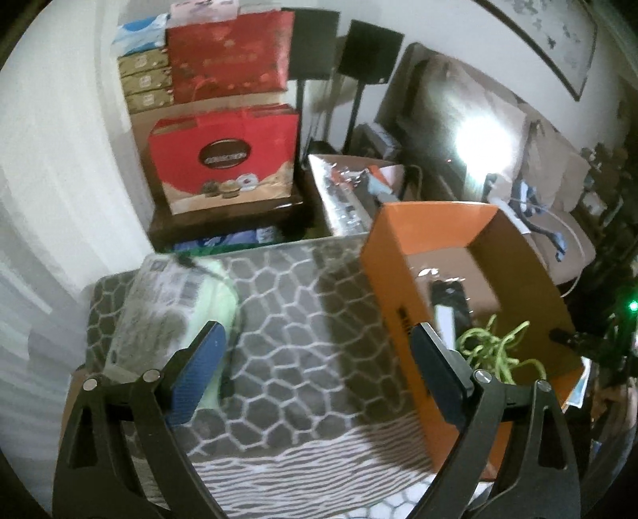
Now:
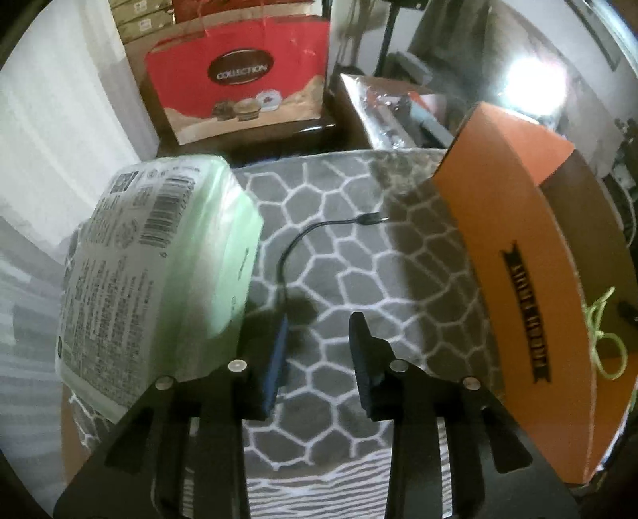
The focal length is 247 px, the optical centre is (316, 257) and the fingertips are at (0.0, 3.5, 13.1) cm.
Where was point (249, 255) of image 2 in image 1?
[229, 314]
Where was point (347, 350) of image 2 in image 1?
[289, 373]
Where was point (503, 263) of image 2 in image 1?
[398, 317]
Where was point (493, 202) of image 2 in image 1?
[391, 276]
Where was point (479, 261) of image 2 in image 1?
[387, 316]
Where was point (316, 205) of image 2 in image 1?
[272, 282]
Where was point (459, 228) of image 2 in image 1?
[375, 294]
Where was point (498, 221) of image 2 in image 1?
[393, 289]
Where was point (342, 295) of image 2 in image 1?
[286, 339]
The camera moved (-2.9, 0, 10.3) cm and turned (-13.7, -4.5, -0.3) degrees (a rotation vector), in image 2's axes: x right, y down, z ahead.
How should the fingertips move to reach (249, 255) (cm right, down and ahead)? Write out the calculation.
Match in image 1: (229, 314)
Lens distortion: small
Without the rotation = (229, 314) rotated by (13.7, 4.5, 0.3) degrees = (252, 253)
Shift in x = 252 - 249 = 3 px, too small to triangulate
Depth by eye ≈ 13.8 cm
Right of the camera ≈ -3.9 cm
Down from the camera ≈ -0.1 cm
From the fingertips = (right, down, depth) - fingertips = (-3.9, -0.1, 13.8) - (0.0, 3.5, 13.1) = (-3.9, -3.6, 0.7) cm
If I closed now, would that point be between the fingertips? no
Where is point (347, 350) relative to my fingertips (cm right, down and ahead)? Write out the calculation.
Match in image 1: (289, 373)
Lens distortion: too large to triangulate
Depth by eye ≈ 14.9 cm
Right of the camera ≈ 2.0 cm
Down from the camera ≈ 5.9 cm
From the fingertips = (right, down, depth) - fingertips = (2.0, 5.9, 14.9) - (0.0, 3.5, 13.1) = (2.0, 2.4, 1.8) cm
If I closed now, would that point be between the fingertips? no
